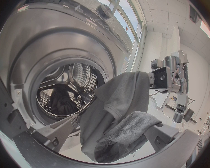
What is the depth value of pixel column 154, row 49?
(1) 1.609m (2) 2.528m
1
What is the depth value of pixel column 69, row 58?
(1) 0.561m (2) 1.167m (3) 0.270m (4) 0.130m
4
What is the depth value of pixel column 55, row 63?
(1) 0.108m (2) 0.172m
1
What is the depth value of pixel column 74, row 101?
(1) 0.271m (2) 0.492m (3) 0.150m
2
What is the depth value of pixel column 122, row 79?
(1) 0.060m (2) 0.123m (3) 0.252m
2
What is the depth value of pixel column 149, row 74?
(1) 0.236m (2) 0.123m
2
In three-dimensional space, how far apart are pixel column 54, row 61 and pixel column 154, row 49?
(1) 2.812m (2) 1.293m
1
